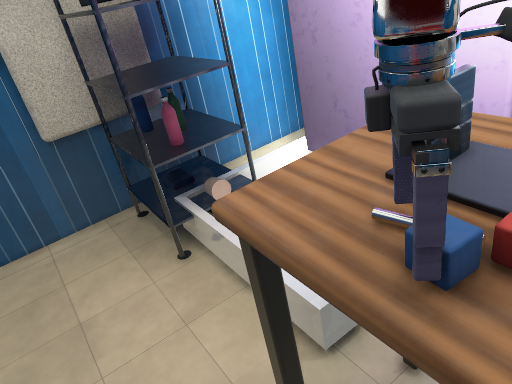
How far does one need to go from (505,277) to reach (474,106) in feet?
3.962

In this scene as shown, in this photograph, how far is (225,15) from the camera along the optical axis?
240.8 cm

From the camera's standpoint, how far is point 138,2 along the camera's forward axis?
141.5cm

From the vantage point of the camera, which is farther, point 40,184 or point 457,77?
point 40,184

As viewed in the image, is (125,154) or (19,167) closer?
(19,167)

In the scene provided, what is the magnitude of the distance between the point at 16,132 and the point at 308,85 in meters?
1.495

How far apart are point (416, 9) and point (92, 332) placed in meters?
1.634

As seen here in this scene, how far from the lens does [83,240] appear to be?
2.198 metres

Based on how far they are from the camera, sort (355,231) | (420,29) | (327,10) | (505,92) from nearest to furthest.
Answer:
1. (420,29)
2. (355,231)
3. (505,92)
4. (327,10)

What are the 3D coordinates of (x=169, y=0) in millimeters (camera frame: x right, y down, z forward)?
(-478, -1058, 2194)

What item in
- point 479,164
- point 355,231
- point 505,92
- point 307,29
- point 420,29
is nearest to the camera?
point 420,29

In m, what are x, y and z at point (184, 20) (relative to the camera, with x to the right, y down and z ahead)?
(-0.410, -0.983, 2.275)

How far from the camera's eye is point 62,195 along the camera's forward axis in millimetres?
2187

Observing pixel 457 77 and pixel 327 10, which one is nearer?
pixel 457 77

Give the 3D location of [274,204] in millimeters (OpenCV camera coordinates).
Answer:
(28, 19, 604)

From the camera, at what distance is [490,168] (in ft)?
1.827

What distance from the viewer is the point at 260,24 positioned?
2563 mm

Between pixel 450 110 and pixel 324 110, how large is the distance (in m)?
1.818

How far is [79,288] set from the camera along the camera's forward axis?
72.06 inches

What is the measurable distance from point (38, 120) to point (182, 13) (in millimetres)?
979

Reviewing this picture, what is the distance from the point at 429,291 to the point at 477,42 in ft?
4.014

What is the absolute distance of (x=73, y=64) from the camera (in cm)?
195.0

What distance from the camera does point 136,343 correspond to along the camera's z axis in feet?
4.847
